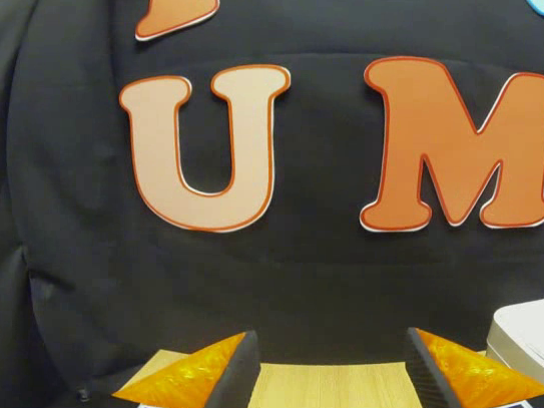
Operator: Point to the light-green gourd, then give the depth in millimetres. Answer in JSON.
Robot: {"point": null, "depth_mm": null}
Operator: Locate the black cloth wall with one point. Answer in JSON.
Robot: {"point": [333, 270]}
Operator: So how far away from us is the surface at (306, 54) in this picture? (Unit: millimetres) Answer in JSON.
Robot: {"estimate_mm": 433}
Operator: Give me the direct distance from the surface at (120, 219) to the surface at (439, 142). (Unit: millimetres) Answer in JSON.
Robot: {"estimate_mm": 573}
